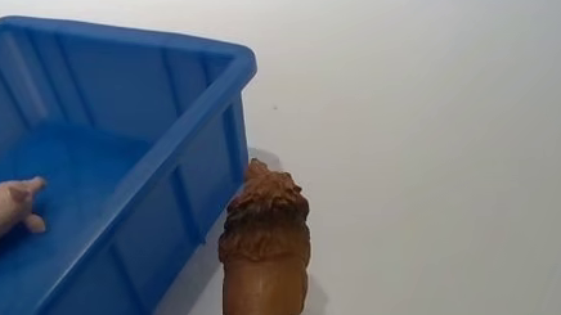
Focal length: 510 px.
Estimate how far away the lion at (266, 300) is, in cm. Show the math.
True size ≈ 2.8 cm
Endpoints: (223, 300), (305, 300)
Size in pixels = 305 − 223 = 82 px
Depth = focal length × true size / size in pixels = 510 × 2.8 / 82 = 17.4 cm
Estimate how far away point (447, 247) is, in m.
0.240
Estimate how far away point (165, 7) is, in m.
0.462
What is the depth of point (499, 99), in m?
0.312
